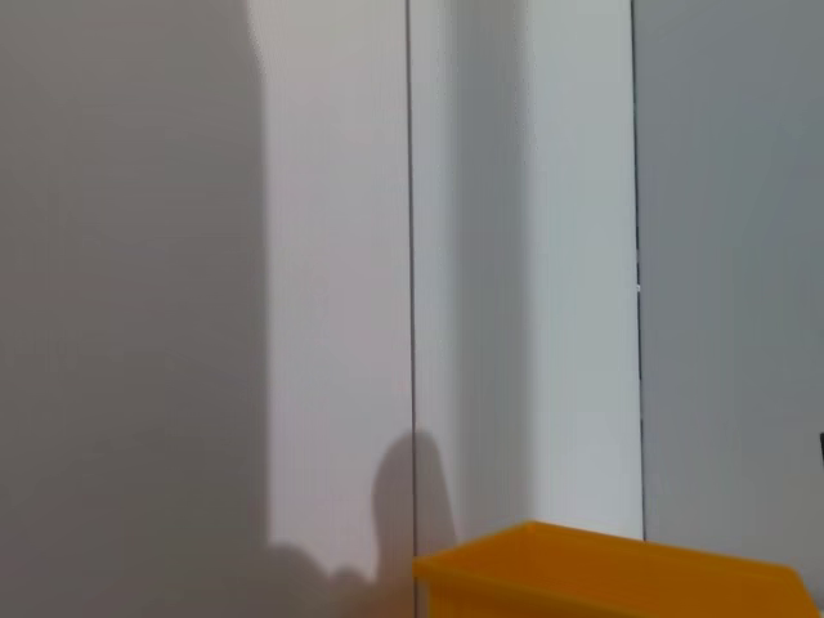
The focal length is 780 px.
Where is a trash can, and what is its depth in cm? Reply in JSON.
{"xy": [619, 578], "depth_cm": 52.3}
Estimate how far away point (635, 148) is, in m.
0.887
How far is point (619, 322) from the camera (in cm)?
84.8
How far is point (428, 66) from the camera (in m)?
0.582
